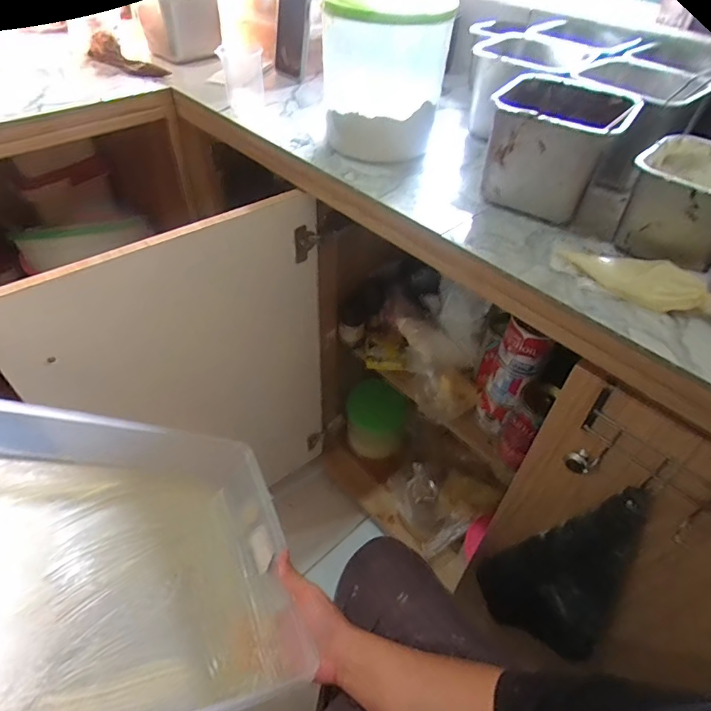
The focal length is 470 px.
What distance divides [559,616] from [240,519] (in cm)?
42.8

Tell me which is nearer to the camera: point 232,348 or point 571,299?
point 571,299

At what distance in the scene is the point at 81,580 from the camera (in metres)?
0.43

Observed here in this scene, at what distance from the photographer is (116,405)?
2.845ft

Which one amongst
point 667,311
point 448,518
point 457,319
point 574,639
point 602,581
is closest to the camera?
point 667,311

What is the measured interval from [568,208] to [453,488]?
71.0 centimetres

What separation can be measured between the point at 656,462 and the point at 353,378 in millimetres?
699

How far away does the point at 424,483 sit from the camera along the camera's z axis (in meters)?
1.04

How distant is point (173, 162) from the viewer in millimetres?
873

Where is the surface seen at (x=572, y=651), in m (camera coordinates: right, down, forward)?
(0.288, 0.392, 0.623)

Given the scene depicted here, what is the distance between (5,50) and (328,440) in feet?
3.28

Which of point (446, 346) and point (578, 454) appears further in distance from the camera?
point (446, 346)

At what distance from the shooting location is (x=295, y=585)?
0.50 metres

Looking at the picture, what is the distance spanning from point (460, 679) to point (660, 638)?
26.4cm

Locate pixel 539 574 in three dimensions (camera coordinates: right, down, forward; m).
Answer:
(0.236, 0.282, 0.605)

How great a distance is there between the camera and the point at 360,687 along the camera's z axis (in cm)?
43.4

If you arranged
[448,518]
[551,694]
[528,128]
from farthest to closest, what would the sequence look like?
[448,518]
[528,128]
[551,694]

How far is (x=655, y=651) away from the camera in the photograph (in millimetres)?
511

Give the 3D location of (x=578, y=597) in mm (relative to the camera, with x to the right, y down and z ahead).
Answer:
(270, 293, 570)

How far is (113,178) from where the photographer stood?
110.9 cm

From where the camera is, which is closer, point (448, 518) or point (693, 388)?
point (693, 388)

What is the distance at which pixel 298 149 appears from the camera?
0.65 m

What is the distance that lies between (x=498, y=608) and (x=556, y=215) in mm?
567
